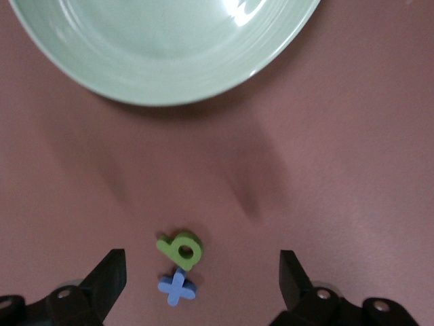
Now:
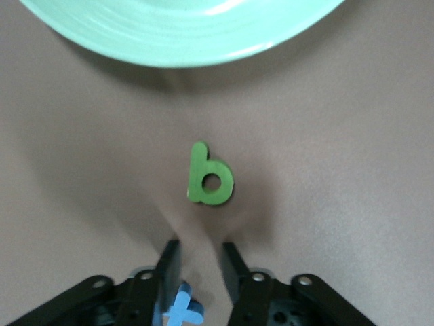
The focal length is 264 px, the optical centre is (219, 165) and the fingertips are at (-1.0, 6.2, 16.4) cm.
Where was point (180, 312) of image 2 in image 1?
[177, 289]
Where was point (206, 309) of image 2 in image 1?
[198, 287]
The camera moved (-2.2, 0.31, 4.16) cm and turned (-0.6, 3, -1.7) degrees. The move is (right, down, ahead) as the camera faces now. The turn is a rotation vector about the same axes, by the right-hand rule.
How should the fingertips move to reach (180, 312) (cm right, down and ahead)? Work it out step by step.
Match in image 1: (177, 289)
Lens distortion: small
Corrected for the turn = (177, 289) rotated by (0.6, -3, 1.7) degrees = (159, 285)
Disparity in y = 285 - 312 = -27 px
Pixels from centre = 285 - 165 = 120 px
Depth = (focal length * move down - pixels from centre * move ahead) / disparity = (264 * 0.31 - 120 * 4.16) / (-27) = (81.84 - 499.2) / (-27) = -417.36 / (-27) = 15.5 cm
Right of the camera = (x - centre x) * depth / focal length = (180 - 219) * 15.5 / 264 = -2.3 cm
Down from the camera = (y - centre y) * depth / focal length = (312 - 165) * 15.5 / 264 = 8.6 cm
Offset = (right, down, depth) - fingertips = (-2.3, 8.6, 15.5) - (-1.0, 6.2, 16.4) = (-1.3, 2.4, -0.9) cm
Between the fingers? no
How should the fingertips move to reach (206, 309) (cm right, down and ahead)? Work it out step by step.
Match in image 1: (198, 287)
Lens distortion: small
Corrected for the turn = (198, 287) rotated by (0.6, -3, 1.7) degrees = (181, 283)
Disparity in y = 283 - 309 = -26 px
Pixels from centre = 283 - 165 = 118 px
Depth = (focal length * move down - pixels from centre * move ahead) / disparity = (264 * 0.31 - 118 * 4.16) / (-26) = (81.84 - 490.88) / (-26) = -409.04 / (-26) = 15.7 cm
Right of the camera = (x - centre x) * depth / focal length = (206 - 219) * 15.7 / 264 = -0.8 cm
Down from the camera = (y - centre y) * depth / focal length = (309 - 165) * 15.7 / 264 = 8.6 cm
Offset = (right, down, depth) - fingertips = (-0.8, 8.6, 15.7) - (-1.0, 6.2, 16.4) = (0.2, 2.4, -0.7) cm
Between the fingers? no
